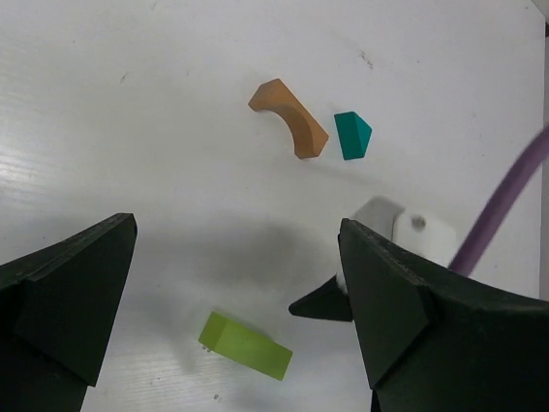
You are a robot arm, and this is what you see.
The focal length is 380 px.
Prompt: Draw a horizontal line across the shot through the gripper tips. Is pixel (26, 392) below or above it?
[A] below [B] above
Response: A

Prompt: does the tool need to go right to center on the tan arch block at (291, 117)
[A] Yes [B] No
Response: A

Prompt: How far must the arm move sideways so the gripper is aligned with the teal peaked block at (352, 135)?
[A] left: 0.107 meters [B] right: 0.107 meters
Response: B

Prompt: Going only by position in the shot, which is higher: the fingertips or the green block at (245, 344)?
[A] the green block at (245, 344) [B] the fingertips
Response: B

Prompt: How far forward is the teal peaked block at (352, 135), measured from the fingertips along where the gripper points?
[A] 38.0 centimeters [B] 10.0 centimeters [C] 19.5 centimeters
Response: C

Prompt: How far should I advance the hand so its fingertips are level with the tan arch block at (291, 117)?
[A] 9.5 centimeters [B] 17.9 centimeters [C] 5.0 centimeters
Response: B

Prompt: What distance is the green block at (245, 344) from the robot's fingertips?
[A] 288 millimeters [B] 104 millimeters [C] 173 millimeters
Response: C

